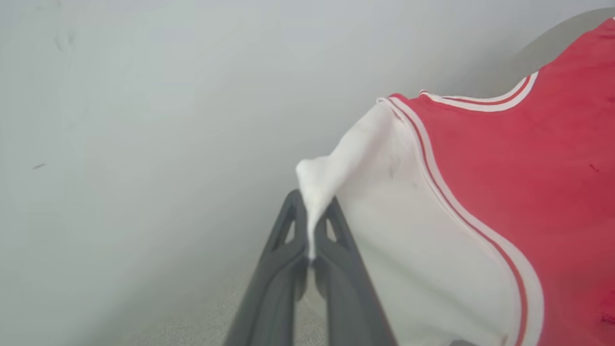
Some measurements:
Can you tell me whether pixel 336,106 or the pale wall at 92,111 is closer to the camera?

Should be the pale wall at 92,111.

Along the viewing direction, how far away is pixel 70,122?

It's about 36.6 centimetres away.

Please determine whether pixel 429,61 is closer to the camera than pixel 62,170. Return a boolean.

false

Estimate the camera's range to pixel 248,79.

It's 42.0 centimetres away.

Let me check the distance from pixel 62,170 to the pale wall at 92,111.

They're about 8.3 centimetres apart.

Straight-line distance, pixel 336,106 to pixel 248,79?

My estimate is 14.1 centimetres.

